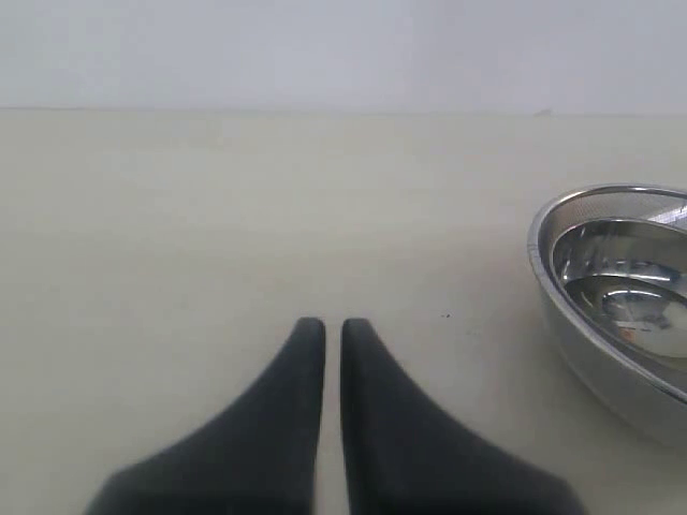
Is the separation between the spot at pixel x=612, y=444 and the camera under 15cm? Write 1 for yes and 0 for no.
0
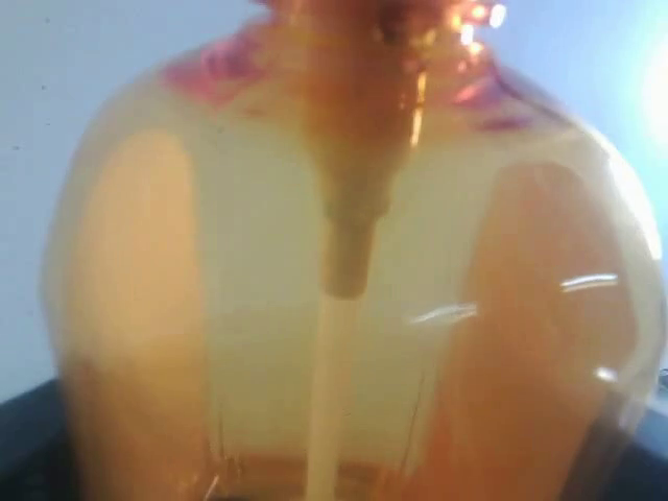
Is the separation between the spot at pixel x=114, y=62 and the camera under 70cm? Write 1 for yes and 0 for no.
1
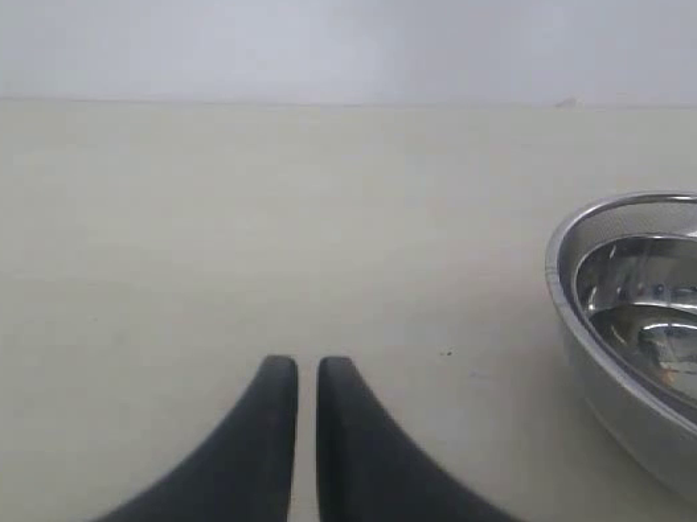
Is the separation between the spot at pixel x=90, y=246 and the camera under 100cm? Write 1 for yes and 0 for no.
1
